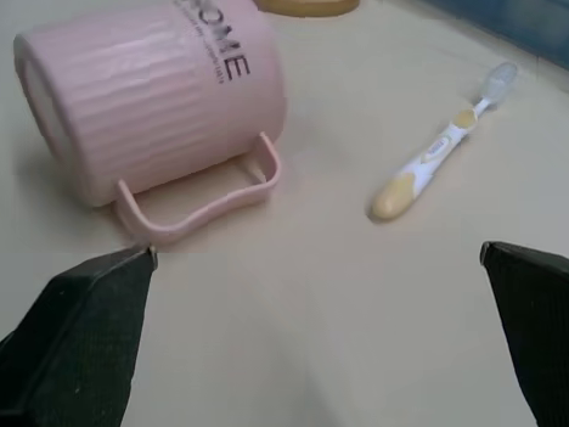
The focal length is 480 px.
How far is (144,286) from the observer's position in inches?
3.79

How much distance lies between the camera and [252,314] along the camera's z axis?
0.193 meters

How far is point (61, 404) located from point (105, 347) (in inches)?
0.56

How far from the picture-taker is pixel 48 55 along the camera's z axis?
0.184 m

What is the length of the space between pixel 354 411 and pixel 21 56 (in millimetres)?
187

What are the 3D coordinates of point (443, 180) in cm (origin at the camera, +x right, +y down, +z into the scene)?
(8.8, -1.8, 26.5)

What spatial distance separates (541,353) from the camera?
0.255 feet

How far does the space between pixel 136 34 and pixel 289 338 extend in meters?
0.136

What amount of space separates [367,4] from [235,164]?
11.59 inches

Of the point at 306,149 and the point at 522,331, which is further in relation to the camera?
the point at 306,149

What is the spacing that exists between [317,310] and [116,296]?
12.6cm

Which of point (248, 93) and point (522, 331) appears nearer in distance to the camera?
point (522, 331)

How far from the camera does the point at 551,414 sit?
0.074 meters

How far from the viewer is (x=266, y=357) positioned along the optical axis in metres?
0.180

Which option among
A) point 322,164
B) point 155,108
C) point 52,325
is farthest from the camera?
point 322,164

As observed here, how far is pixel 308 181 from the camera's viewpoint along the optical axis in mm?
257

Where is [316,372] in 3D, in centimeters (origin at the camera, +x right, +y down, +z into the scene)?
(1.2, 5.9, 17.6)

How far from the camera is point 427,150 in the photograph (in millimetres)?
269

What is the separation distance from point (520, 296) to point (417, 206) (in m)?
0.166

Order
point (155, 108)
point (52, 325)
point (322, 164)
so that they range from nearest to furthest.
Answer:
point (52, 325) < point (155, 108) < point (322, 164)

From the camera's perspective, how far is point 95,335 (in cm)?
7.2

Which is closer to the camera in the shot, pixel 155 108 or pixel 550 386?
pixel 550 386

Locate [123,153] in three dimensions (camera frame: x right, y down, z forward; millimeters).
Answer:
(-64, -24, 194)
